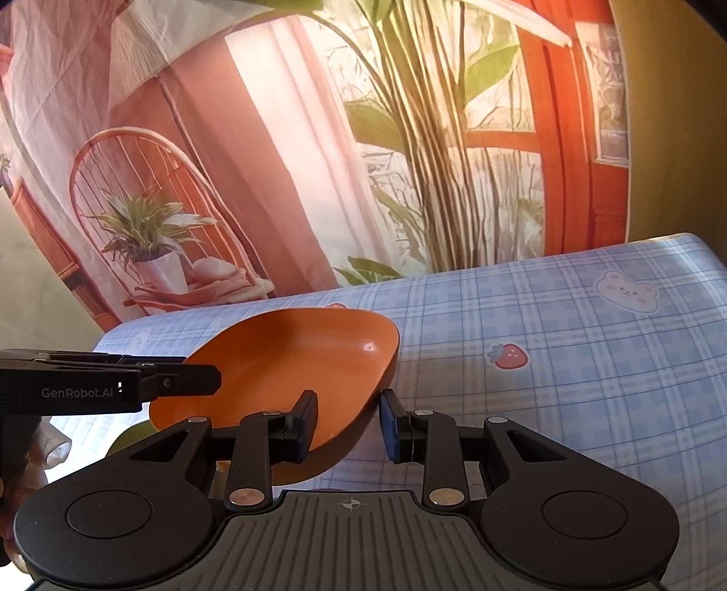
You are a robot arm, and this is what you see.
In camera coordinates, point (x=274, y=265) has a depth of 500mm.
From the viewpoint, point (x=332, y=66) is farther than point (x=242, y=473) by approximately 205mm.
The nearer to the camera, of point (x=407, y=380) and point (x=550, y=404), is point (x=550, y=404).
